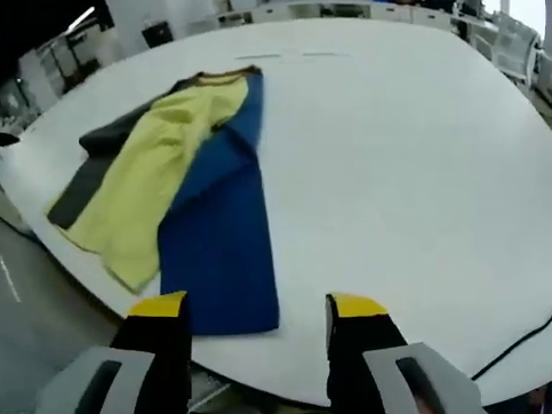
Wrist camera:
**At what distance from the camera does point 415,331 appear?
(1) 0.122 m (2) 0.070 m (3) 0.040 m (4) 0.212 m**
(1)

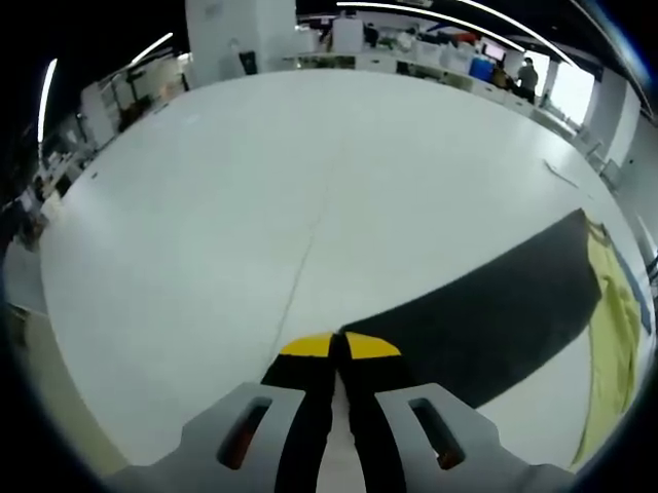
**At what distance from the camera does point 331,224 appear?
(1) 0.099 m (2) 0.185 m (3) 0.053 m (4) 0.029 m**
(2)

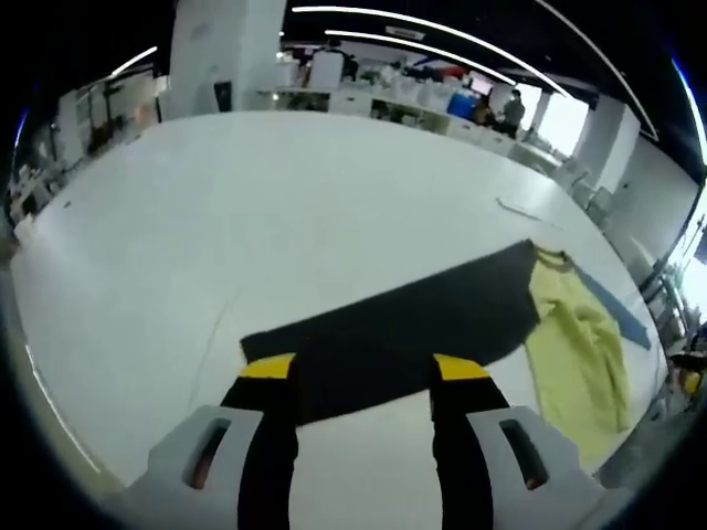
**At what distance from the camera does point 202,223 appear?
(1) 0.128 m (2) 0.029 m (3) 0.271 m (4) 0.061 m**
(3)

